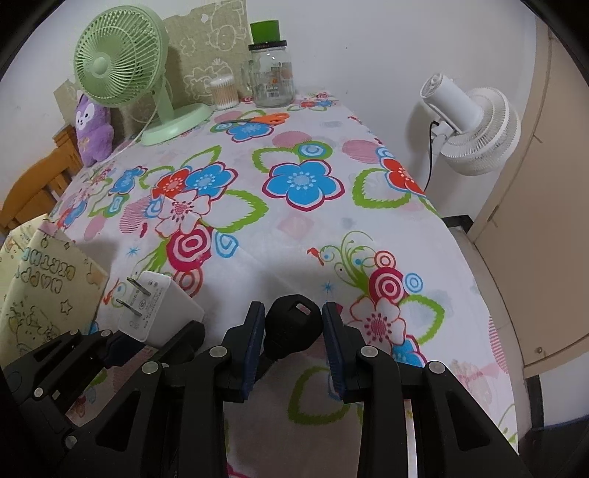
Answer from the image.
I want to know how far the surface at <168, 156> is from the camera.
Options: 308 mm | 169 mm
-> 308 mm
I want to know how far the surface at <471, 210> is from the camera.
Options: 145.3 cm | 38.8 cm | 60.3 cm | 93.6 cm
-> 93.6 cm
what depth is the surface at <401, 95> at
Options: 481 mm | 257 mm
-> 481 mm
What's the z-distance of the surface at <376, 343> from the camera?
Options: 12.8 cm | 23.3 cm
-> 12.8 cm
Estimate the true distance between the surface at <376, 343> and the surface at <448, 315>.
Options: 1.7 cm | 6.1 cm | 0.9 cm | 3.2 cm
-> 6.1 cm
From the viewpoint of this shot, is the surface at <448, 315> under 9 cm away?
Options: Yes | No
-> No
